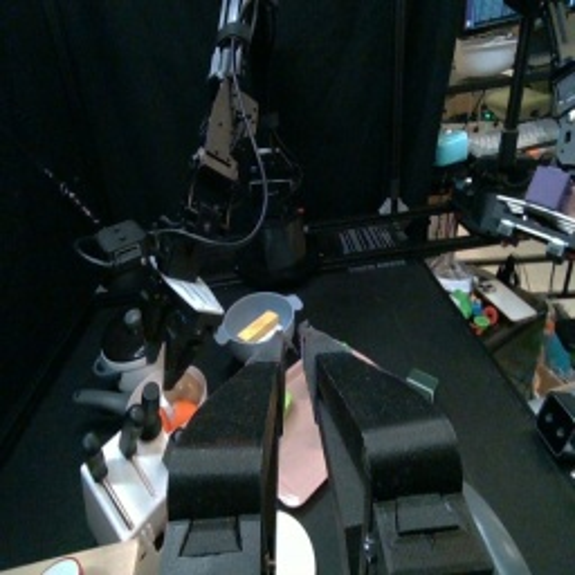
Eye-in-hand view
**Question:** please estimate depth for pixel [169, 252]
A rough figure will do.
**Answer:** around 41 cm

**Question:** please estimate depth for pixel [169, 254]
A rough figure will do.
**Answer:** around 41 cm

